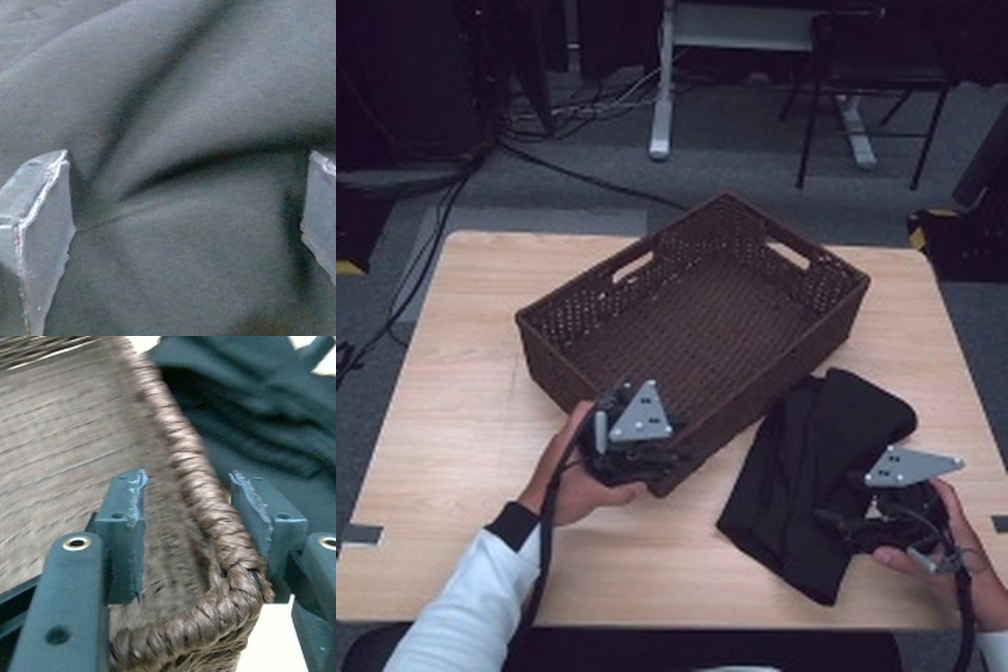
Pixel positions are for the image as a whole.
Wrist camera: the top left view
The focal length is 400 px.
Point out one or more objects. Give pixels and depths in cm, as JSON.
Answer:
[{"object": "black fabric", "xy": [224, 48], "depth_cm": 9.8}]

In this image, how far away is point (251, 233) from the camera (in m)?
0.104

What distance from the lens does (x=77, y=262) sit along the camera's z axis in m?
0.108

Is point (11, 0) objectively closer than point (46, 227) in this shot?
No

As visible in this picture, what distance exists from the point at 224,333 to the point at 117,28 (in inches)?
3.26

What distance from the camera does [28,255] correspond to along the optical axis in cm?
7.1

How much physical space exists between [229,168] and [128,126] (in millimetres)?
29

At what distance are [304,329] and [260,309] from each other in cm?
1.7

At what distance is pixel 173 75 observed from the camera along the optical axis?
0.333 ft

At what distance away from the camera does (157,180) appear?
0.347 ft

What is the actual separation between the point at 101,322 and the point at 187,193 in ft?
0.131

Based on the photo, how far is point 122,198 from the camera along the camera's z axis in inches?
4.28

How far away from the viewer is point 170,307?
10.0 cm

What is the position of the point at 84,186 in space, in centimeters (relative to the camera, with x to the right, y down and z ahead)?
(-2.3, 0.5, 10.8)

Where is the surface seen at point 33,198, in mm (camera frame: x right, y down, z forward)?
(-27, 6, 77)

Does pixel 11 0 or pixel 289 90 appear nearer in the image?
pixel 289 90

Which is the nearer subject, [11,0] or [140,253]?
[140,253]

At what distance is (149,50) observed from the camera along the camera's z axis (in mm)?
97
